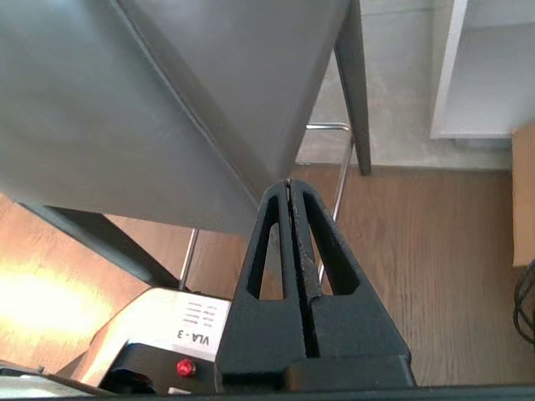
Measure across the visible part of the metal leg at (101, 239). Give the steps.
Physical span ≈ 5.0 cm
Edges: (94, 252), (112, 223)
Span in pixels = sqrt((112 - 94)^2 + (252 - 223)^2) = 34 px
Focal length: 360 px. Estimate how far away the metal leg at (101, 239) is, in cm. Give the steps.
Distance = focal length * physical span / span in pixels = 360 * 5.0 / 34 = 52.9 cm
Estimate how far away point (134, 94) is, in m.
0.211
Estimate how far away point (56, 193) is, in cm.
37.1
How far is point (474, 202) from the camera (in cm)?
82.6
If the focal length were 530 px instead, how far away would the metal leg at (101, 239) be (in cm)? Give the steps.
Distance = focal length * physical span / span in pixels = 530 * 5.0 / 34 = 77.9 cm
